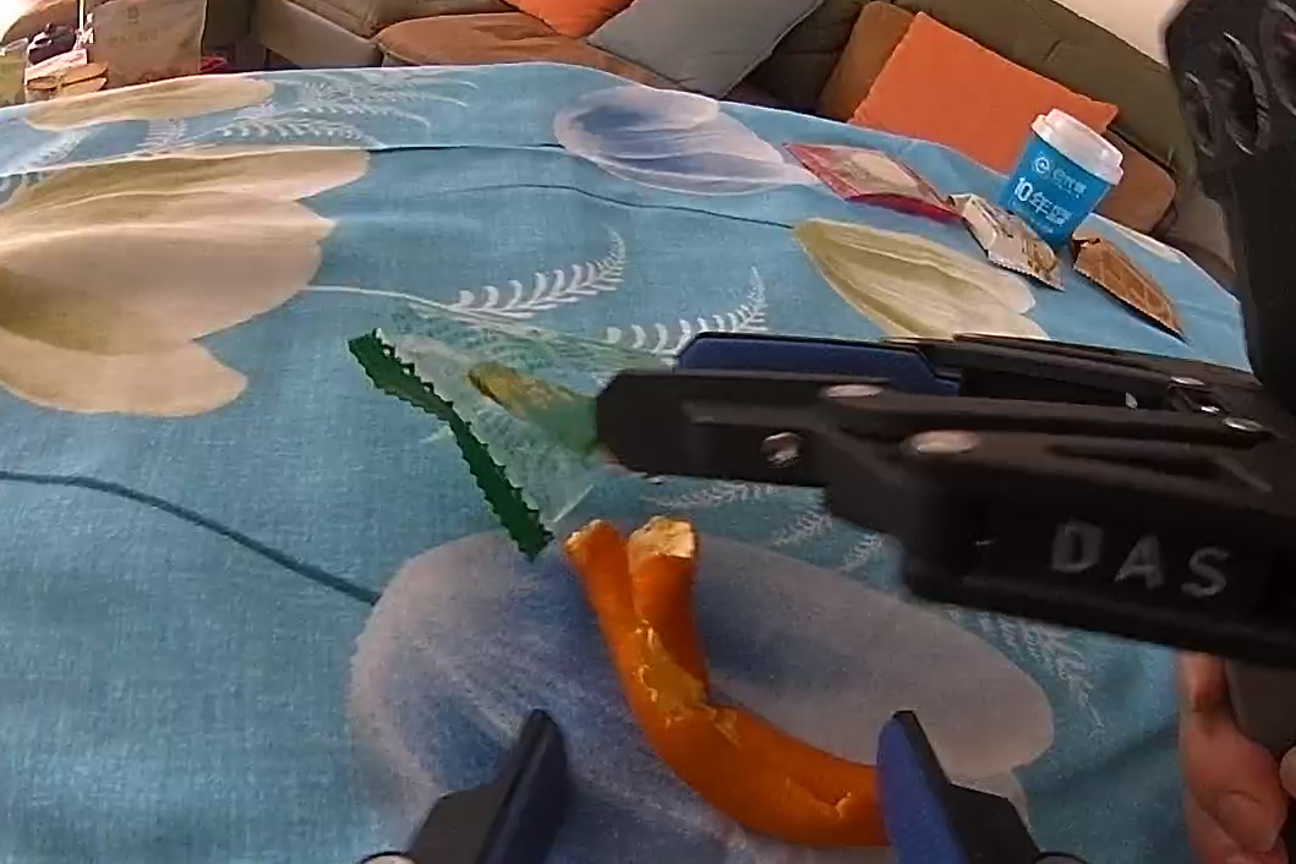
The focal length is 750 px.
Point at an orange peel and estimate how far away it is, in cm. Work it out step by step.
Location: (692, 688)
Endpoints: (587, 524), (826, 848)
Span in pixels = √((826 - 587)² + (848 - 524)²) = 403 px
Real span ≈ 7.3 cm
Distance = focal length · real span / span in pixels = 750 · 7.3 / 403 = 13.6 cm
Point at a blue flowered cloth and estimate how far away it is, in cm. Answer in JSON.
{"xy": [104, 607], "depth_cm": 10.1}
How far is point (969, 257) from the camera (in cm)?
32.4
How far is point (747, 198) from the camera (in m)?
0.280
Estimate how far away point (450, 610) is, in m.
0.130
